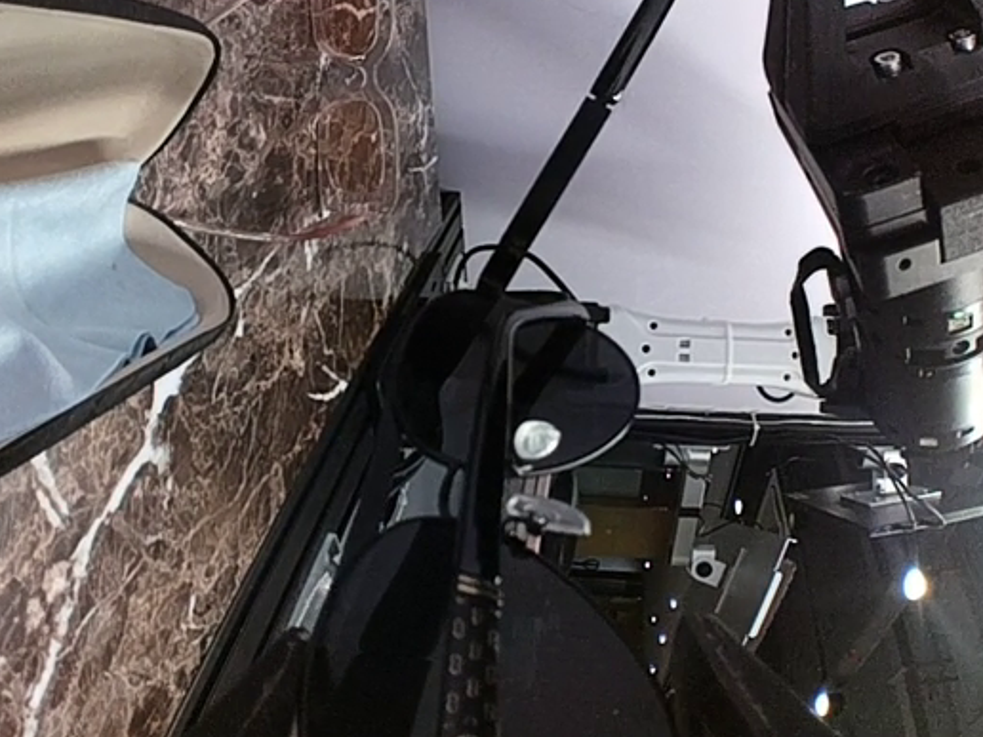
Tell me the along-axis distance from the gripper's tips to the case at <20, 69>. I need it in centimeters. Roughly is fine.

That'd be 6cm.

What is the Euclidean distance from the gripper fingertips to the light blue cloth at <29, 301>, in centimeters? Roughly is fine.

The fingertips are 13cm from the light blue cloth at <29, 301>.

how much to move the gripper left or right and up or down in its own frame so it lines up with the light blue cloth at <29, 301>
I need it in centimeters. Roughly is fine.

To line the gripper up with the light blue cloth at <29, 301> in its own frame, it should move 11cm to the left and 4cm up.

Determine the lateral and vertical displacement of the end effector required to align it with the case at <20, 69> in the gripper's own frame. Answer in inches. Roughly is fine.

In the gripper frame, pointing the fingers straight at the case at <20, 69> calls for a shift of 4in to the left and 4in up.

